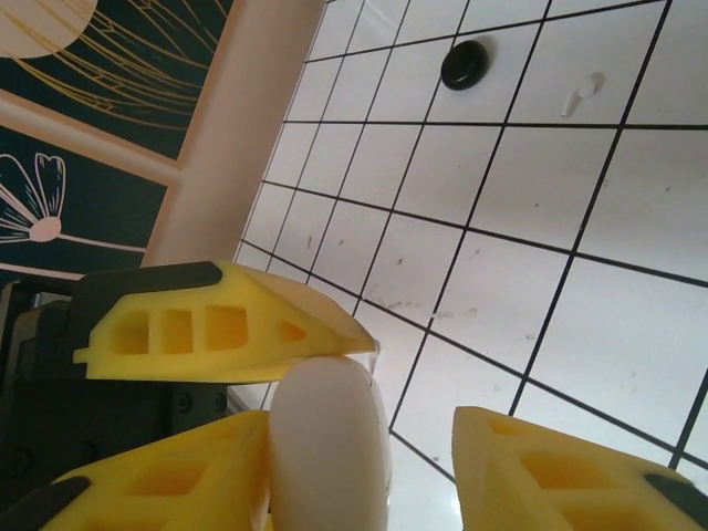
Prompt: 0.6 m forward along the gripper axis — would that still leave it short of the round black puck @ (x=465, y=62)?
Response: nope

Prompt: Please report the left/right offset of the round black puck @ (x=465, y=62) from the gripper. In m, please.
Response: right 0.106 m

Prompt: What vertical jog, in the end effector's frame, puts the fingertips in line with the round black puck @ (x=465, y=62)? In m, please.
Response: up 0.065 m

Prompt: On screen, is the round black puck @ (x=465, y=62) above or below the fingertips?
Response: above

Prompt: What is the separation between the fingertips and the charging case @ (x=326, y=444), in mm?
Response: 19 mm

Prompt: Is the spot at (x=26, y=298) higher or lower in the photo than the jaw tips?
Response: higher

